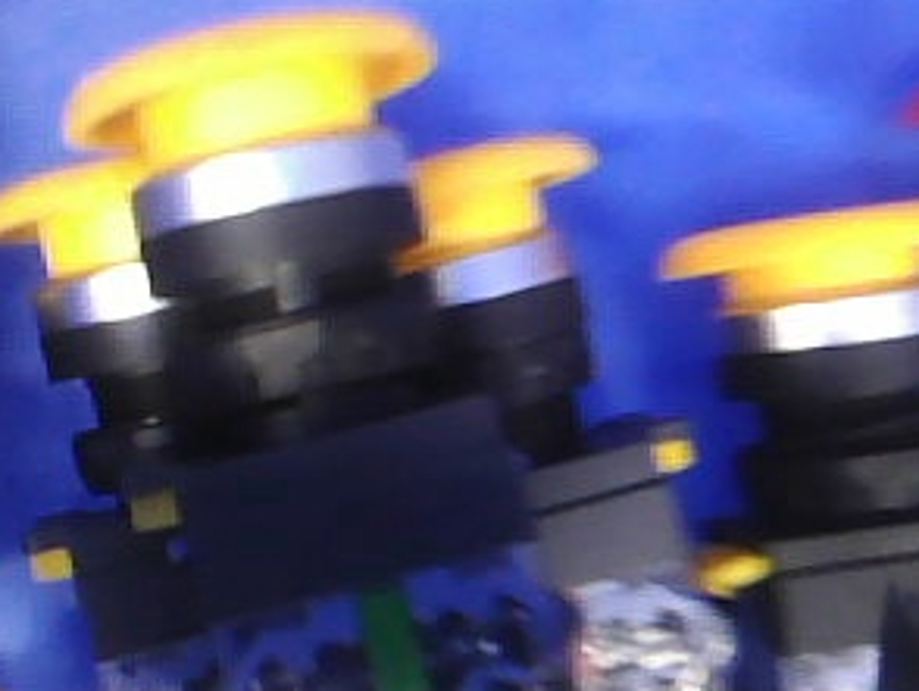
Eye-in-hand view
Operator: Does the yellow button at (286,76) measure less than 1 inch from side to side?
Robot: yes
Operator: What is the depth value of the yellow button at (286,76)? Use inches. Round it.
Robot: about 6 inches
